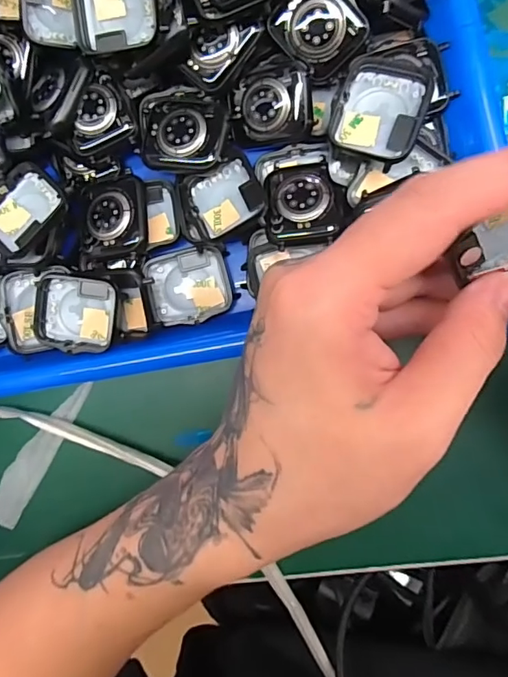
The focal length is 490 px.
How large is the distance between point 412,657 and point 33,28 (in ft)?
1.339

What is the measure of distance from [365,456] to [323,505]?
1.9 centimetres

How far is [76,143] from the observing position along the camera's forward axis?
9.03 inches

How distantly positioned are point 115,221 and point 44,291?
0.053m

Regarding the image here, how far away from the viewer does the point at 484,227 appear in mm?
163

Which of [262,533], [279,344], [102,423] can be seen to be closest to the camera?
[279,344]

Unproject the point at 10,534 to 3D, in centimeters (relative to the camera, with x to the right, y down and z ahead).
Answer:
(-14.1, 11.1, 28.9)

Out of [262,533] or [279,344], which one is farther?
[262,533]

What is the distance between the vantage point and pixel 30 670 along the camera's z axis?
21.2 centimetres

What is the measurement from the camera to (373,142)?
216mm

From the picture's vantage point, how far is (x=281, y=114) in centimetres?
22.5

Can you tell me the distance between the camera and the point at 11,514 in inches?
11.31

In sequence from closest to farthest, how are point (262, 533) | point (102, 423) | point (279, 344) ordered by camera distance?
point (279, 344)
point (262, 533)
point (102, 423)

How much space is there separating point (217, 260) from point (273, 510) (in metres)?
0.140

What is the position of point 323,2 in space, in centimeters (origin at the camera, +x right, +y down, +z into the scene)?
(3.2, -15.3, 20.8)

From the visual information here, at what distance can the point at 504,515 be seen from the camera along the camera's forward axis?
0.268 m

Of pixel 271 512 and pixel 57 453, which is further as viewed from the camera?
pixel 57 453

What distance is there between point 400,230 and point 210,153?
5.22 inches

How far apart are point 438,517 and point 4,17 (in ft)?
1.116

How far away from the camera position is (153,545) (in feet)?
0.588

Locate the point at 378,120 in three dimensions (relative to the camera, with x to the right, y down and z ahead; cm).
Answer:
(5.7, -9.9, 21.6)

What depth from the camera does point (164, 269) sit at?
253mm
